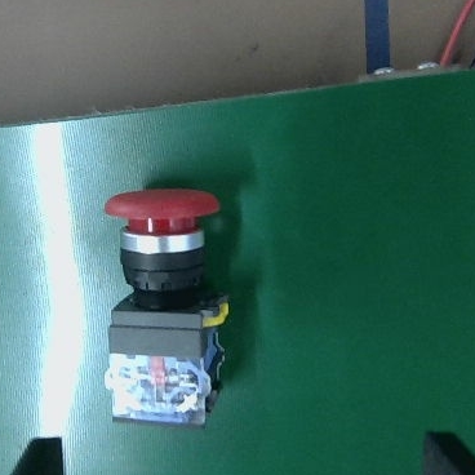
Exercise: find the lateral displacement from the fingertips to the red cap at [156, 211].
2.5 cm left
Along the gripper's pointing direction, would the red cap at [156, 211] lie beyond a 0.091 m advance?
no
